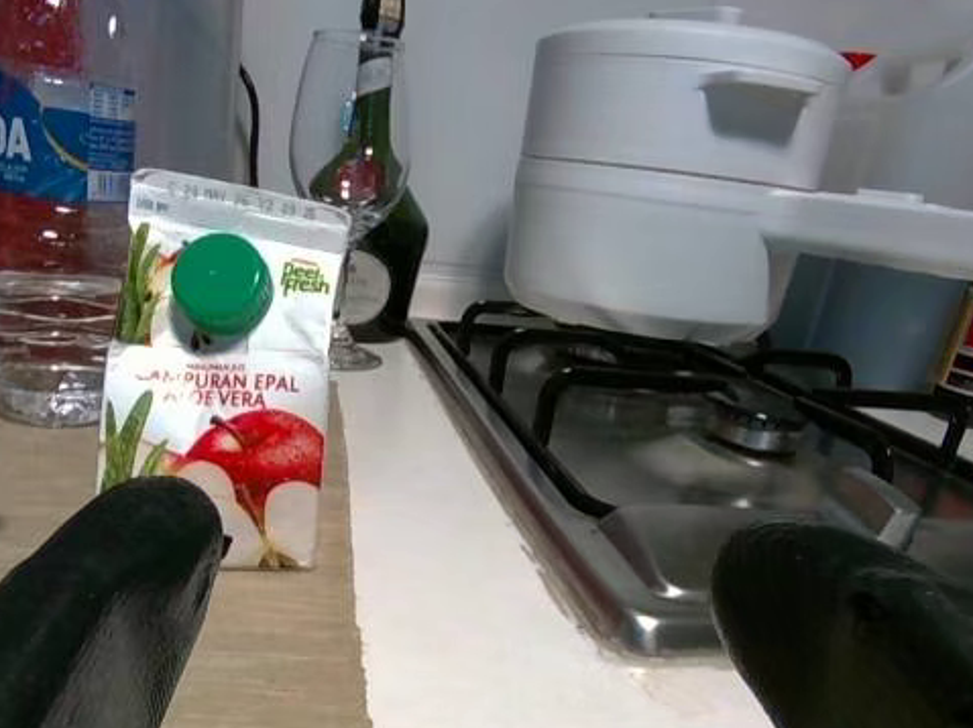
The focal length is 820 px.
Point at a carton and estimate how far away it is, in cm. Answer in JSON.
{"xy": [224, 379], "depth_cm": 23.4}
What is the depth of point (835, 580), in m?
0.078
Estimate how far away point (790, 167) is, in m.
0.445
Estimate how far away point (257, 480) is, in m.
0.236
